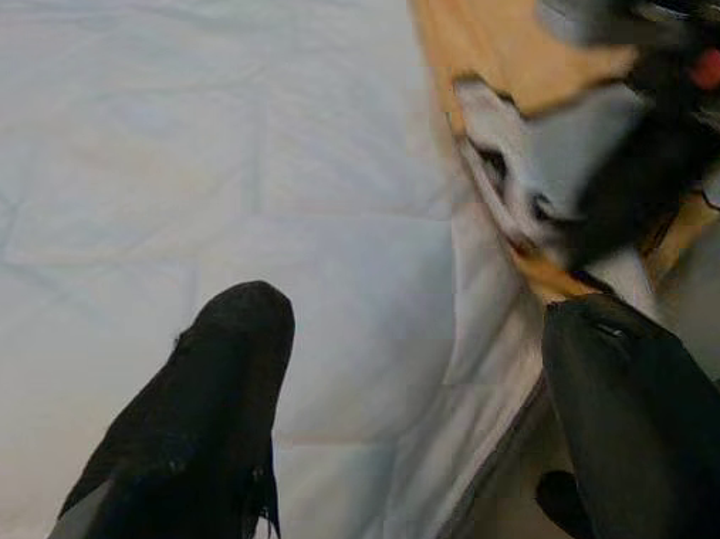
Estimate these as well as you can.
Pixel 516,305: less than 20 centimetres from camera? No
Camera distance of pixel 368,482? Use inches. 10.0 inches
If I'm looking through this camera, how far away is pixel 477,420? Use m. 0.303 metres
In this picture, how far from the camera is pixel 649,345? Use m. 0.076 metres
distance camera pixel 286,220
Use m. 0.275 metres
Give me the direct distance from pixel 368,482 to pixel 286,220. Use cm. 12.6 centimetres
